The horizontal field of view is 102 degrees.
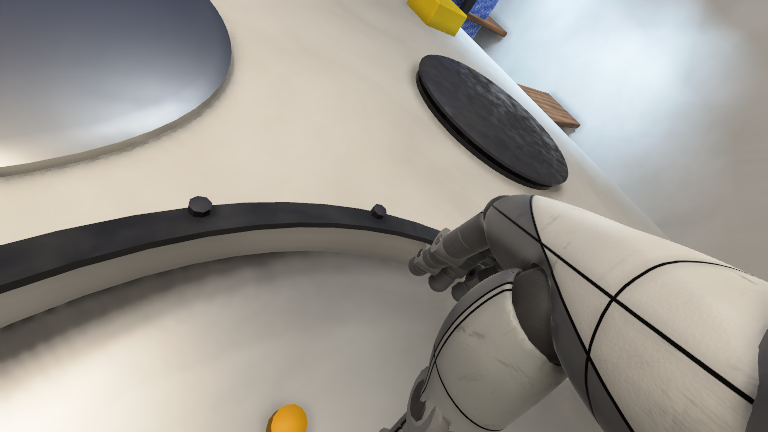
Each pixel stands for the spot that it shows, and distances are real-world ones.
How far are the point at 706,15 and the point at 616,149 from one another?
789mm

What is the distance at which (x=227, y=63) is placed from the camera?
19.59 inches

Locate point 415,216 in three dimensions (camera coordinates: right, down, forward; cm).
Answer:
(5.3, 0.1, 52.1)

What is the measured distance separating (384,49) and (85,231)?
0.91 meters

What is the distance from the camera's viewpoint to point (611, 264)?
0.06 m

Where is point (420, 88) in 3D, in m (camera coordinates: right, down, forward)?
(0.101, -0.352, 0.861)

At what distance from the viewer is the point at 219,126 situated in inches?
16.82

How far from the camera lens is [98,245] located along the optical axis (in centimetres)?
19.2

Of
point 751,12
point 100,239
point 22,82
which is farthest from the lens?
point 751,12

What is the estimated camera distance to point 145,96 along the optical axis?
371mm

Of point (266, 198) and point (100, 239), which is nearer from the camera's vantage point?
point (100, 239)

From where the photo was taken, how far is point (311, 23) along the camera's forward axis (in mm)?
783

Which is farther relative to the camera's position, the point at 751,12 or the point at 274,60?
the point at 751,12

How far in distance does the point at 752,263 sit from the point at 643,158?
0.79 meters

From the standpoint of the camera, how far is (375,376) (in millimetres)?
311

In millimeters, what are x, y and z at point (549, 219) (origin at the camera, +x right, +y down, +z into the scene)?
(48, 1, 91)

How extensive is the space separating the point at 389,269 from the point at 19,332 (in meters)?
0.31

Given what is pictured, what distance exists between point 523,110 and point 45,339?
128.3cm

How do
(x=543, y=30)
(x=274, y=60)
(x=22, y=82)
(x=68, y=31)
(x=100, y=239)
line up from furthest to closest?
1. (x=543, y=30)
2. (x=274, y=60)
3. (x=68, y=31)
4. (x=22, y=82)
5. (x=100, y=239)

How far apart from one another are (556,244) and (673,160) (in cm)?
253.0

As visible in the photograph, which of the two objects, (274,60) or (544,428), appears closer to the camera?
(544,428)

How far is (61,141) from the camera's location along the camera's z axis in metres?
0.30

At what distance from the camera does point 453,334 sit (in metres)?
0.09
